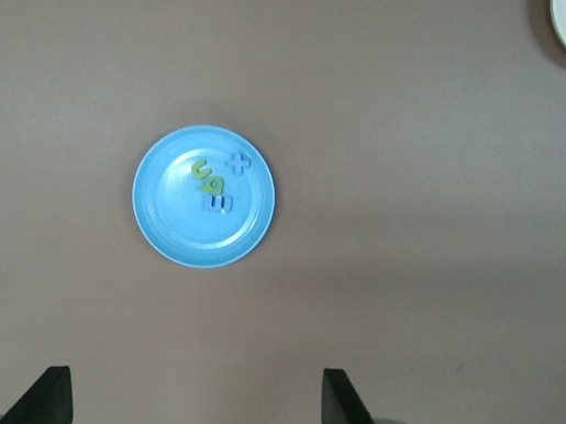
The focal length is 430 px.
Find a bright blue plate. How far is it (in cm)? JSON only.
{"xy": [203, 194], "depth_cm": 61.7}
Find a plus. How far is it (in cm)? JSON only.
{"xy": [237, 162], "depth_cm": 60.6}
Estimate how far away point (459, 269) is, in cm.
63.1
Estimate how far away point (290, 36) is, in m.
0.585
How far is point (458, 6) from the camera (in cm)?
57.3
